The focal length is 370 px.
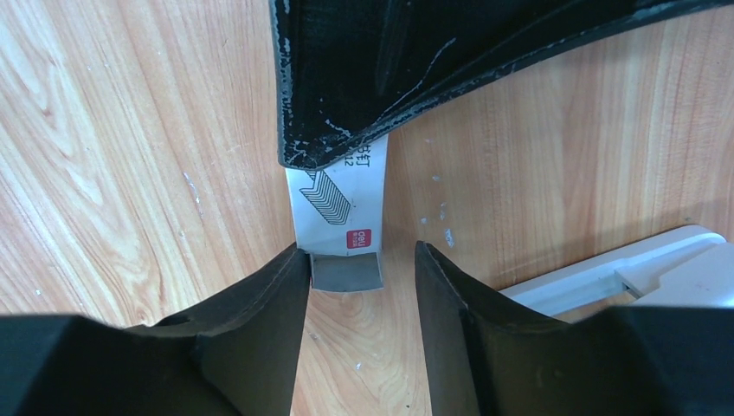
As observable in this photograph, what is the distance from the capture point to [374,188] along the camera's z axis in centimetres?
11.8

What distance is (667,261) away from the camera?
144 mm

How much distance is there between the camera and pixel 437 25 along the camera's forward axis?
0.071 meters

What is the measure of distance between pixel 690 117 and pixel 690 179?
0.026 meters

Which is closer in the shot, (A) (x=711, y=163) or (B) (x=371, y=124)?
(B) (x=371, y=124)

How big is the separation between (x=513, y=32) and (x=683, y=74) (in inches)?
4.09

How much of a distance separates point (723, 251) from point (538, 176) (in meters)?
0.071

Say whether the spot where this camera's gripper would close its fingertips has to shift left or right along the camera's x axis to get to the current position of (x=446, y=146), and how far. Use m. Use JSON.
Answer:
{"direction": "right", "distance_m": 0.037}

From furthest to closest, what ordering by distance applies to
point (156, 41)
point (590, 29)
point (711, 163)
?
point (711, 163)
point (156, 41)
point (590, 29)

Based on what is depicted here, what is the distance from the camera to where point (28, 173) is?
0.135 metres

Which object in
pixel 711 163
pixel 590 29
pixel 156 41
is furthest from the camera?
pixel 711 163

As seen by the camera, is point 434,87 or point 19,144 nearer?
point 434,87

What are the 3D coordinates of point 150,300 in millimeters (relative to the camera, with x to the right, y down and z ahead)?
(-92, 41, 159)

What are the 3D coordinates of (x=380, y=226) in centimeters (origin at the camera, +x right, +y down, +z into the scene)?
(0.6, 0.7, 12.9)

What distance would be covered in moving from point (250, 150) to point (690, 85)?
16.0 centimetres

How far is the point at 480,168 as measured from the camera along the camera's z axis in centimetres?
14.1

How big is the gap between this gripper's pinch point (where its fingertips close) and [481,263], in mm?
58

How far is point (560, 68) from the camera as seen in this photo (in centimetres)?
12.8

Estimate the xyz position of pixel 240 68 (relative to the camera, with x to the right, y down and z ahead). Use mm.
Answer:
(-41, -46, 124)

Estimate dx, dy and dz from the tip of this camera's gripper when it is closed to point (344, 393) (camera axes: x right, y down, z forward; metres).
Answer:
(-0.003, 0.077, 0.037)

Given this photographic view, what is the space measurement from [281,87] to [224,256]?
9.2 cm

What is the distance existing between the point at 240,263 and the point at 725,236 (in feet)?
0.679

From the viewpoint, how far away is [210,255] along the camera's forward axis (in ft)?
0.497

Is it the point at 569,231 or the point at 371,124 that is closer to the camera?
the point at 371,124

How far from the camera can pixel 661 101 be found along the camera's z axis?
13.4 centimetres

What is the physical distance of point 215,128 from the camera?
5.17 inches

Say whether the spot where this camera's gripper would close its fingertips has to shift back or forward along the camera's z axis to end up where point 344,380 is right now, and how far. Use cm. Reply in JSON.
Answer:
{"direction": "forward", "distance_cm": 3.3}
